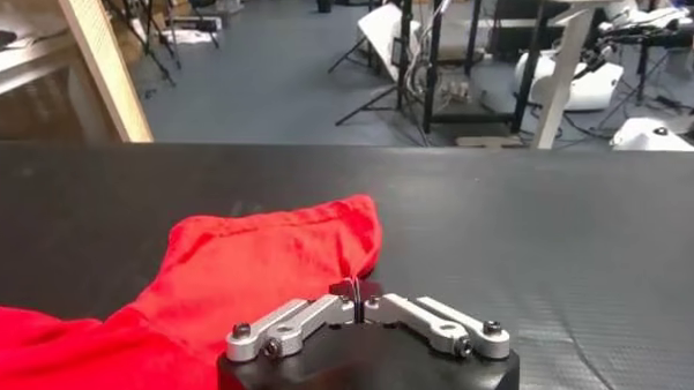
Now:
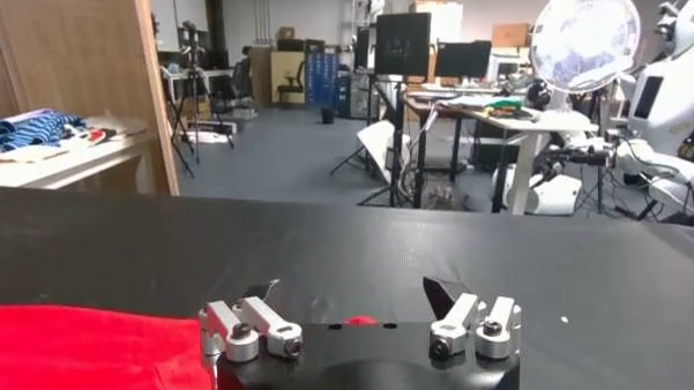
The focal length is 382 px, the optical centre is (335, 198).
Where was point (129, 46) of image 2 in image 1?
out of view
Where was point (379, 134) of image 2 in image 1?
[383, 21]
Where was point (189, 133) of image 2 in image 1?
[166, 32]
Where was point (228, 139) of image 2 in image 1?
[211, 37]
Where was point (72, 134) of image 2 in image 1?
out of view
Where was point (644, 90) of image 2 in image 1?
out of view
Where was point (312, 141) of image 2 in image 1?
[307, 34]
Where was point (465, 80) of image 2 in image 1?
out of view
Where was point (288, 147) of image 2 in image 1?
[280, 43]
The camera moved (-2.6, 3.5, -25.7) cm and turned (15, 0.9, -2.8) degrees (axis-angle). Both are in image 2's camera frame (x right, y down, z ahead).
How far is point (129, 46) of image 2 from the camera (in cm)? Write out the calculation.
Match in image 1: out of view, so can't triangulate
Depth ≈ 136.3 cm
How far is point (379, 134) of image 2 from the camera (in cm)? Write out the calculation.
Match in image 1: (383, 21)
Lens distortion: small
Corrected for the turn = (383, 21) rotated by (-15, -0.9, 2.8) degrees = (379, 134)
Shift in x = 379 - 379 = 0 px, too small to triangulate
Depth ≈ 336.4 cm
